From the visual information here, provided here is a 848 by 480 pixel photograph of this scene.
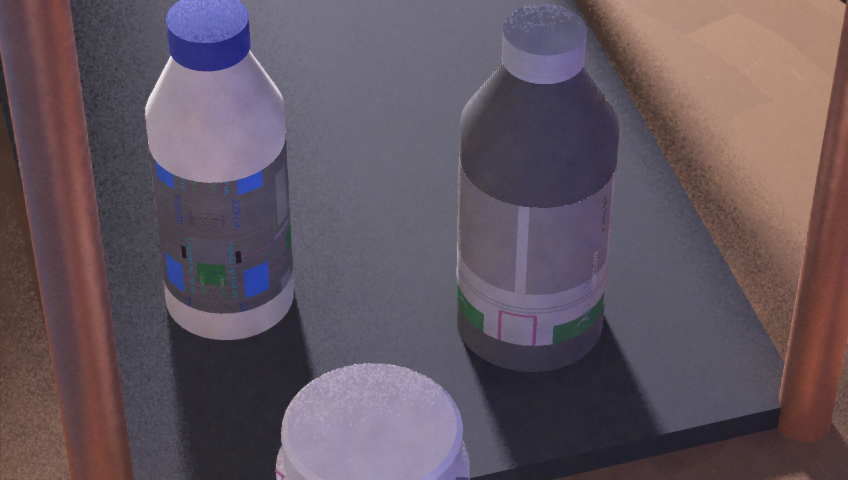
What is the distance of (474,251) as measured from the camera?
2.712ft

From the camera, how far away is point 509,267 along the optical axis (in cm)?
81.9

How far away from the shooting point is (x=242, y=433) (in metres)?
0.83

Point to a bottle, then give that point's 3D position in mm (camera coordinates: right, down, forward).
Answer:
[535, 199], at (41, -15, 793)

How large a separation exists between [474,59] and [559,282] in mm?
203

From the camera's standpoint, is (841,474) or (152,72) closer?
(841,474)

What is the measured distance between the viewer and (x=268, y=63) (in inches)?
39.22

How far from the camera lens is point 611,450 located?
0.83m

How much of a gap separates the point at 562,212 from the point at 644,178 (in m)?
0.15

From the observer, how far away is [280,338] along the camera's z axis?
2.850 ft

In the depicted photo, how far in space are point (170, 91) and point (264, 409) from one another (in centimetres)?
13.1

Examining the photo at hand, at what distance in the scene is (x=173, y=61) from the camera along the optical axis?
798 mm

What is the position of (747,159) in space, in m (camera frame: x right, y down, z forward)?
(0.144, -0.036, 0.967)

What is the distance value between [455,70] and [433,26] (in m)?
0.03

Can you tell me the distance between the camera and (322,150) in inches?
37.49

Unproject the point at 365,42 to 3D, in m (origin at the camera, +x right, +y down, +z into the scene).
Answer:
(-0.027, -0.092, 1.008)

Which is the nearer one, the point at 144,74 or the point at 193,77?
the point at 193,77

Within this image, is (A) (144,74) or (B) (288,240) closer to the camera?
(B) (288,240)
